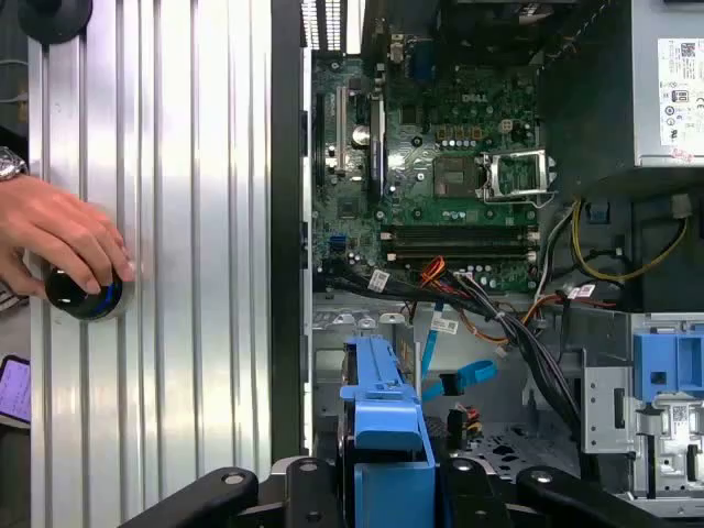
- depth at the dark knob at <84, 298> (millimetres): 409
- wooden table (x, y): not in the image
- ribbed table (x, y): <197, 220>
